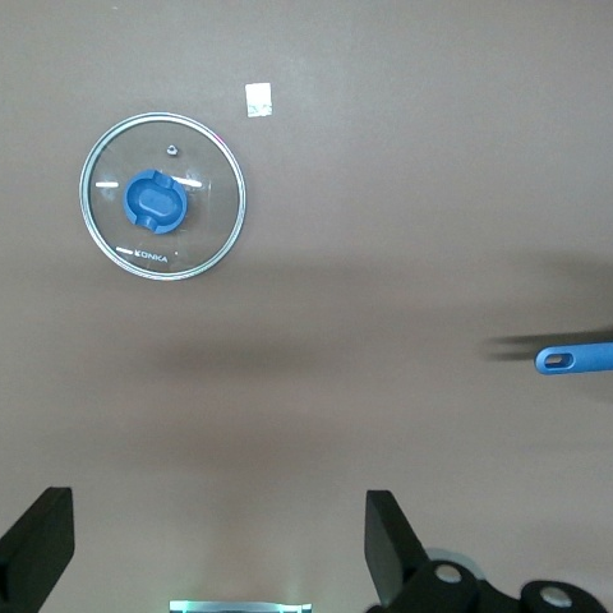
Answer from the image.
Input: In the wrist camera, up or down from the end effector centerline, how far is the blue knob at column 153, row 194?
Output: Up: 147 mm
Input: The blue knob at column 153, row 194 is to the right of the end effector, true?
Output: Nope
Input: How far should I advance the hand so its fingertips are level with the blue knob at column 153, row 194?
Output: 325 mm
